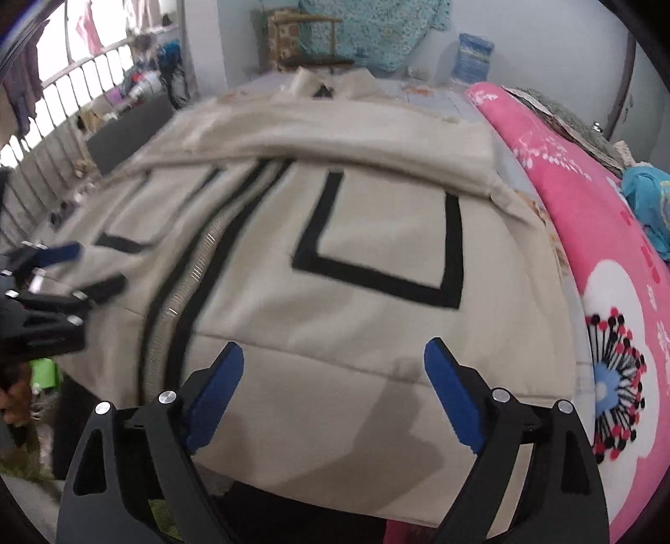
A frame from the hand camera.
Question: Please tell me the depth of the spot at pixel (181, 204) as seen from the camera. Answer in cm.
Answer: 20.9

Question: Please tell me the depth of the spot at pixel (547, 263) as seen from the camera. Answer in cm.
Answer: 15.2

Question: Please tell me the depth of the spot at pixel (499, 391) as seen from the camera. Answer in cm.
Answer: 6.8

